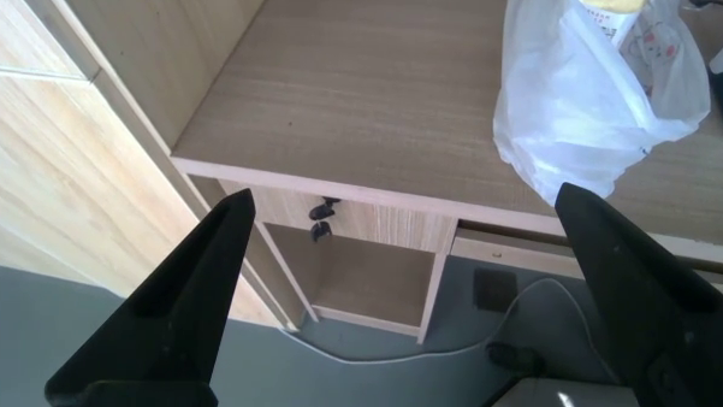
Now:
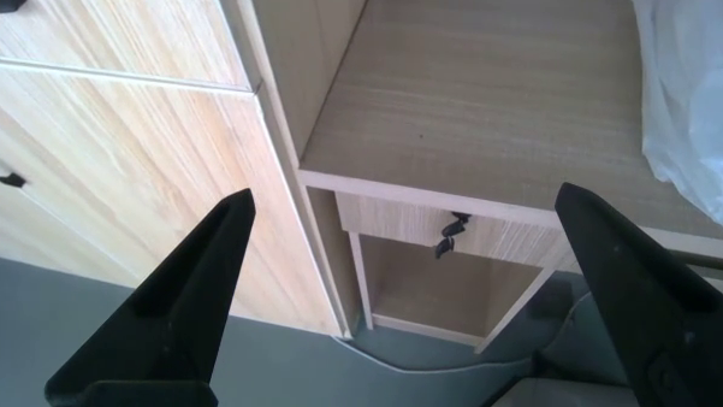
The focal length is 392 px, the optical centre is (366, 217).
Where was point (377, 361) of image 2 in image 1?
[321, 353]
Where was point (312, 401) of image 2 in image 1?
[256, 392]
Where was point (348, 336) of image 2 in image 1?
[292, 328]
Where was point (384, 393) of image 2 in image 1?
[326, 383]
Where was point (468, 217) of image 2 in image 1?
[337, 201]
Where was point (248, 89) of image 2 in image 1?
[83, 78]
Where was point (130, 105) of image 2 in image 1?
out of view
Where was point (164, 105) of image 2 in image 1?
[19, 94]
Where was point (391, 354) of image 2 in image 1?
[335, 346]
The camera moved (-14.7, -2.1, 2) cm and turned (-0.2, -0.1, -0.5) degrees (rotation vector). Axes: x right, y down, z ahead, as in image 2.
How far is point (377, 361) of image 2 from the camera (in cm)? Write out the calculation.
Same point in image 1: (321, 353)
Lens distortion: small
Without the rotation = (321, 353) rotated by (0.2, 0.1, 0.5) degrees = (321, 351)
Disparity in x = 321 − 377 = -56 px
Pixels from centre = 321 − 366 = -45 px
Depth = (focal length × move right − pixels from centre × move ahead) ÷ disparity = (392 × (-14.7) − (-45) × 2) ÷ (-56) = (-5762.4 − (-90)) ÷ (-56) = -5672.4 ÷ (-56) = 101.3 cm
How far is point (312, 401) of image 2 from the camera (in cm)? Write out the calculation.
Same point in image 1: (256, 392)
Lens distortion: small
Without the rotation = (256, 392) rotated by (0.2, 0.1, 0.5) degrees = (255, 389)
Disparity in x = 255 − 312 = -57 px
Pixels from centre = 255 − 366 = -111 px
Depth = (focal length × move right − pixels from centre × move ahead) ÷ disparity = (392 × (-14.7) − (-111) × 2) ÷ (-57) = (-5762.4 − (-222)) ÷ (-57) = -5540.4 ÷ (-57) = 97.2 cm
